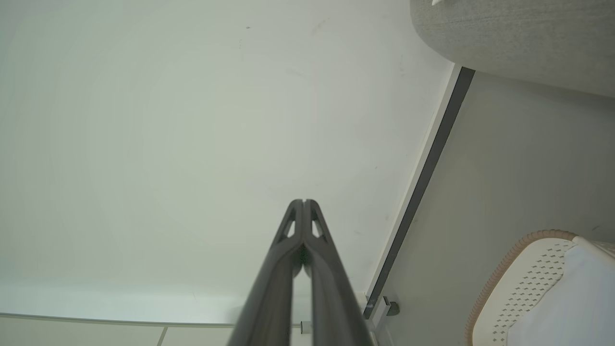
Depth-wise, point (156, 129) exceeds point (543, 67) by 440 mm.
The camera depth at point (455, 18) is 247 mm.
In the comparison between point (128, 270) and point (308, 179), the closer to the camera is point (308, 179).
